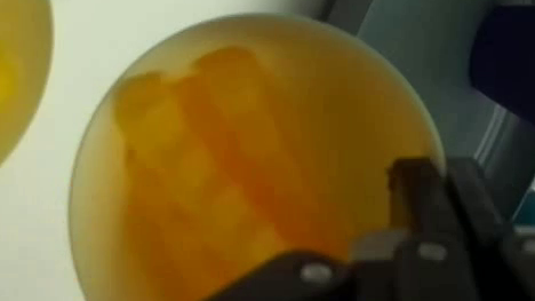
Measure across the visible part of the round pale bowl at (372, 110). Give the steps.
True span ≈ 7.5 cm
Opposite edges: (69, 223), (410, 86)
Span in the image = √((410 - 69)² + (223 - 86)²) = 367 px
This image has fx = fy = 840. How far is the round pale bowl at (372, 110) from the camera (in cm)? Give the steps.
Depth = focal length × true span / span in the image = 840 × 7.5 / 367 = 17.2 cm
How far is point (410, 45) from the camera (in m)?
0.420
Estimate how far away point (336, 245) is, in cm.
15.4
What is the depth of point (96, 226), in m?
0.168
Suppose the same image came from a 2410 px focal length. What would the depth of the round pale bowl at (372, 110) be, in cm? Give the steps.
Depth = focal length × true span / span in the image = 2410 × 7.5 / 367 = 49.3 cm
